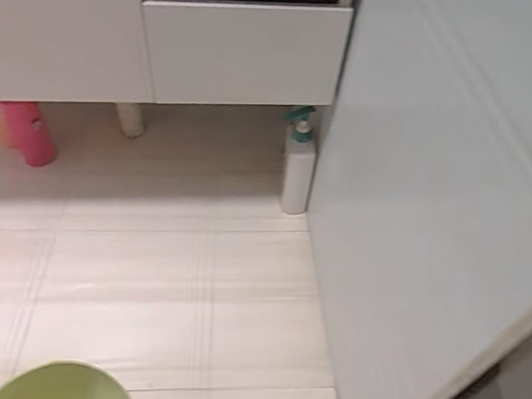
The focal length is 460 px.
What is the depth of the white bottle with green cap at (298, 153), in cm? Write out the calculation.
Opposite edges: (304, 106), (294, 215)
Actual size ~ 20.4 cm
Apparent size = sqrt((304 - 294)**2 + (215 - 106)**2) = 109 px
Distance = focal length * actual size / apparent size = 460 * 20.4 / 109 = 86.1 cm
